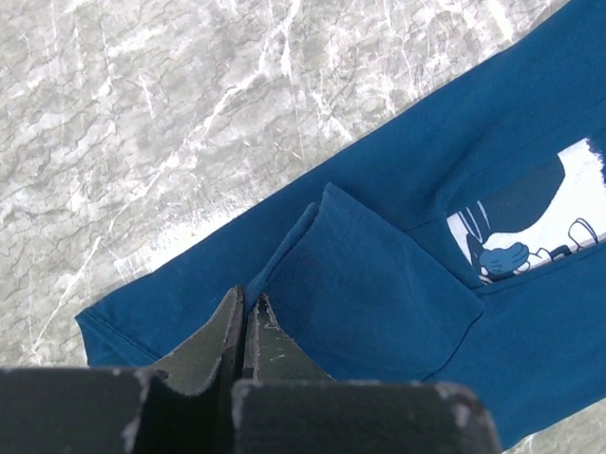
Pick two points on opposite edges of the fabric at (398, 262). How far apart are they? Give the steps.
Real size ≈ 23.3 cm
Endpoints: (332, 157), (513, 442)
Apparent size = √((513 - 332)² + (442 - 157)²) = 338 px
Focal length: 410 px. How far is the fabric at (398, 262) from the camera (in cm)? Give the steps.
Depth = focal length × real size / apparent size = 410 × 23.3 / 338 = 28.3 cm
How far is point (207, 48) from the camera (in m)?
0.272
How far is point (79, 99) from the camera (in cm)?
27.6
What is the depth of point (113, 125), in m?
0.277
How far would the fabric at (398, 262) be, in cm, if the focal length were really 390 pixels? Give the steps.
Depth = focal length × real size / apparent size = 390 × 23.3 / 338 = 26.9 cm
